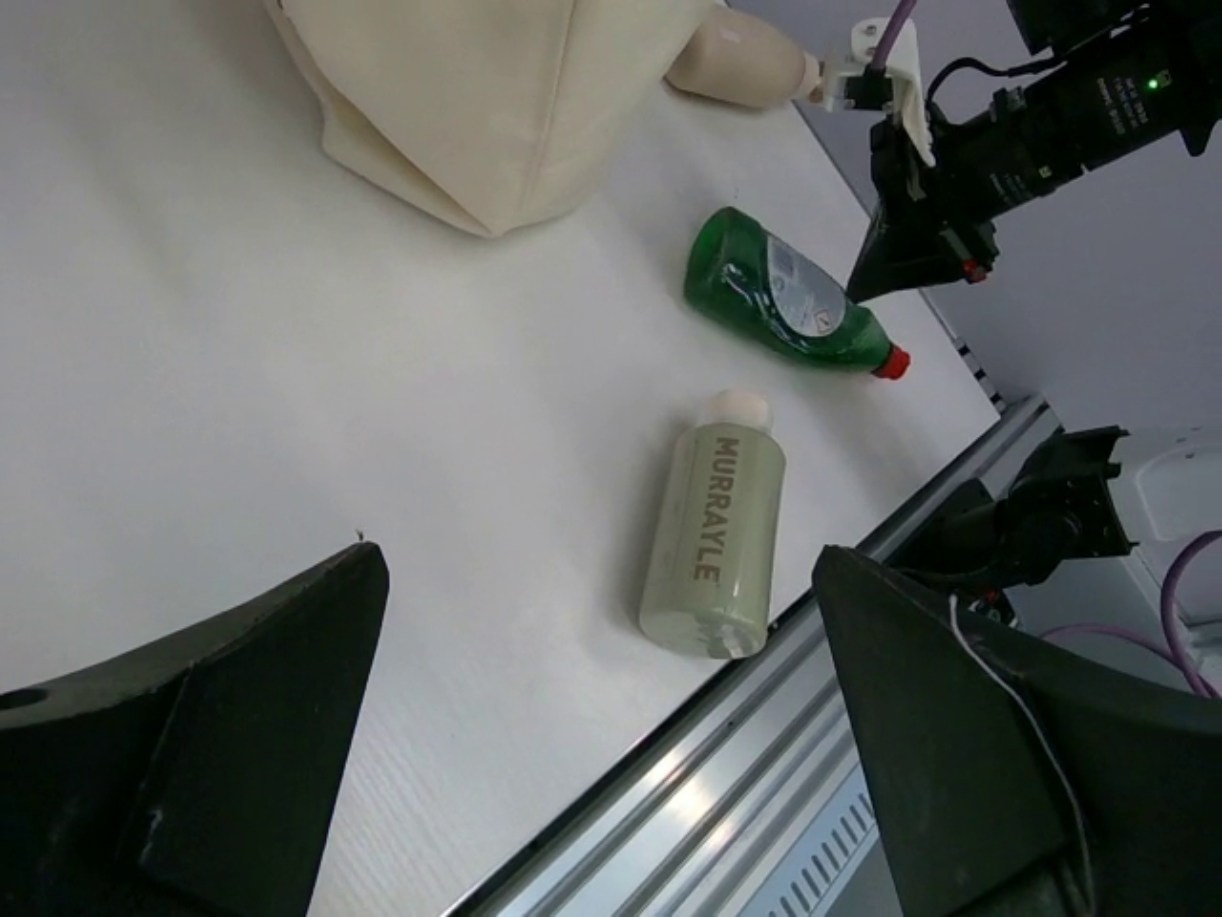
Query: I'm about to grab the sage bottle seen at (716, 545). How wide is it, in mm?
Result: 68 millimeters
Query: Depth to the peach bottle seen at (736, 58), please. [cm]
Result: 63 centimeters
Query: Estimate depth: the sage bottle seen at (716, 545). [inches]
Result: 16 inches
